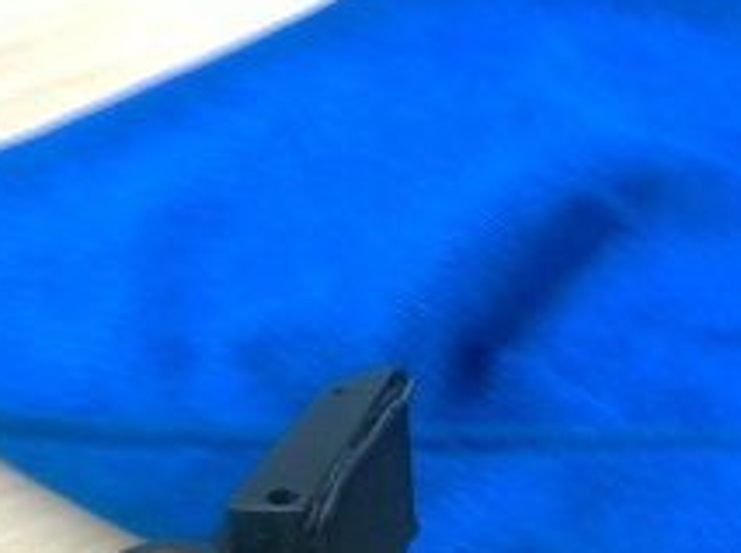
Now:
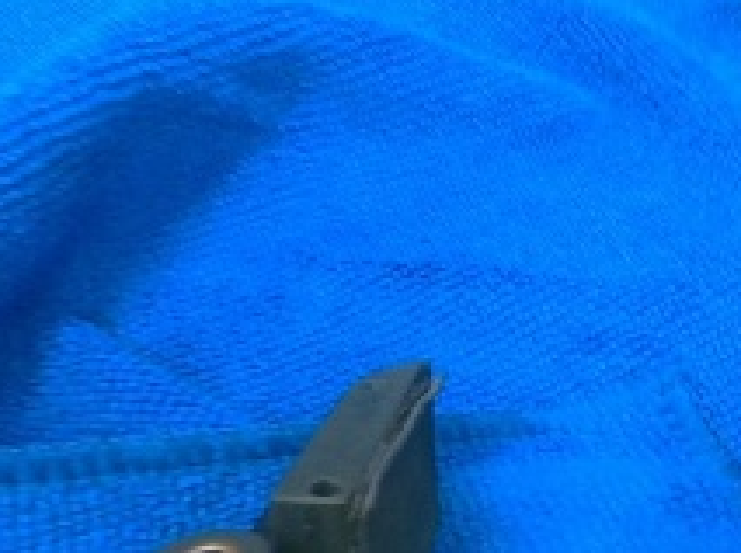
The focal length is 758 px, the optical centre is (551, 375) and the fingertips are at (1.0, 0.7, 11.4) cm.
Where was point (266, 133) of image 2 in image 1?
[629, 233]
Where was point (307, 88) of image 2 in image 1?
[658, 202]
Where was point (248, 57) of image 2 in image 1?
[628, 179]
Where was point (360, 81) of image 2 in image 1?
[690, 199]
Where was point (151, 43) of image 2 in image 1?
[577, 165]
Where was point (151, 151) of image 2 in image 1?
[557, 236]
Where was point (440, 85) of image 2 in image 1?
out of view
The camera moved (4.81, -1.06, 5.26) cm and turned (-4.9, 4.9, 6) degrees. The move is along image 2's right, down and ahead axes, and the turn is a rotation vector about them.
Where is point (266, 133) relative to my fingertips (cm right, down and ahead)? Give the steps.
Same point in image 1: (629, 233)
Lens distortion: small
With the camera's turn undone = (629, 233) rotated by (4.9, -4.9, -6) degrees = (546, 161)
Disparity in x = 546 - 266 = 280 px
Pixels from centre = 546 - 551 = -5 px
Depth = (focal length * move right - pixels from centre * move ahead) / disparity = (758 * 4.81 - (-5) * 5.26) / 280 = (3645.98 - (-26.3)) / 280 = 3672.28 / 280 = 13.1 cm
Right of the camera = (x - centre x) * depth / focal length = (266 - 551) * 13.1 / 758 = -4.9 cm
Down from the camera = (y - centre y) * depth / focal length = (133 - 375) * 13.1 / 758 = -4.2 cm
Offset = (right, down, depth) - fingertips = (-4.9, -4.2, 13.1) - (1.0, 0.7, 11.4) = (-5.9, -4.9, 1.7) cm
Between the fingers? no
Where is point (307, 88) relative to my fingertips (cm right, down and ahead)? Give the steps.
Same point in image 1: (658, 202)
Lens distortion: small
With the camera's turn undone = (658, 202) rotated by (4.9, -4.9, -6) degrees = (572, 127)
Disparity in x = 572 - 307 = 265 px
Pixels from centre = 572 - 551 = 21 px
Depth = (focal length * move right - pixels from centre * move ahead) / disparity = (758 * 4.81 - 21 * 5.26) / 265 = (3645.98 - 110.46) / 265 = 3535.52 / 265 = 13.3 cm
Right of the camera = (x - centre x) * depth / focal length = (307 - 551) * 13.3 / 758 = -4.3 cm
Down from the camera = (y - centre y) * depth / focal length = (88 - 375) * 13.3 / 758 = -5.0 cm
Offset = (right, down, depth) - fingertips = (-4.3, -5.0, 13.3) - (1.0, 0.7, 11.4) = (-5.3, -5.7, 1.9) cm
Between the fingers? no
